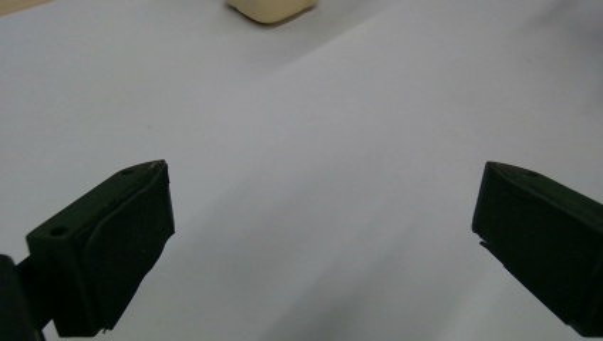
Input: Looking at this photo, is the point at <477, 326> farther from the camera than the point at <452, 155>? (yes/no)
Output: No
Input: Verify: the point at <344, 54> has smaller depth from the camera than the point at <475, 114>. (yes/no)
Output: No
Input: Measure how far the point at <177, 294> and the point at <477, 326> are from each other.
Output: 0.140 meters
